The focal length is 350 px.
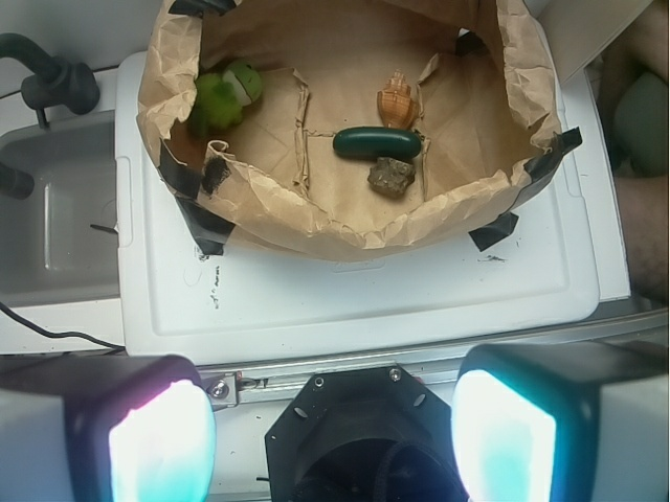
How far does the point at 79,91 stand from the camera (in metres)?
0.31

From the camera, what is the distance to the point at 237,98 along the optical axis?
0.920 ft

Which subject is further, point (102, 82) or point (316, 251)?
point (102, 82)

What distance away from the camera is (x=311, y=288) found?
0.956 feet

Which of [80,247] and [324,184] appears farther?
[80,247]

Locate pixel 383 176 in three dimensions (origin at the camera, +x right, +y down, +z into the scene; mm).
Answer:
(53, -65, 281)

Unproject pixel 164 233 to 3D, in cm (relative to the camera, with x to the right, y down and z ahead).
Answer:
(-13.5, -2.0, 30.1)

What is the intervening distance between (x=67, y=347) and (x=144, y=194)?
0.522ft

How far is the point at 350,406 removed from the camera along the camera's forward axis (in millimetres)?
249

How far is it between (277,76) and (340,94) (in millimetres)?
58

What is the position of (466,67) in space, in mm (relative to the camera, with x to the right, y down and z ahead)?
(132, -169, 298)

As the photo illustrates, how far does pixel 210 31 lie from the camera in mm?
257

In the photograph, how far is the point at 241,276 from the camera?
0.29 metres

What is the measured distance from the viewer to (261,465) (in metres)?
0.28

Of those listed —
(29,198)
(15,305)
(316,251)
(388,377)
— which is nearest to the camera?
(316,251)

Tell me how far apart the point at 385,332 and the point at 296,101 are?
21.5 centimetres

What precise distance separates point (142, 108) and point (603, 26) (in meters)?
0.34

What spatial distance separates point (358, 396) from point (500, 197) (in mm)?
173

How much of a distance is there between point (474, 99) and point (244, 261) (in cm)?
24.8

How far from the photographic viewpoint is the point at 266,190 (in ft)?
0.56

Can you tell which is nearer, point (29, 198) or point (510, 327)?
point (510, 327)

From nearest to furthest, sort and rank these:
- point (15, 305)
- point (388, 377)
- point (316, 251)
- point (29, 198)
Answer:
point (316, 251), point (388, 377), point (15, 305), point (29, 198)

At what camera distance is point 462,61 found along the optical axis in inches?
11.75
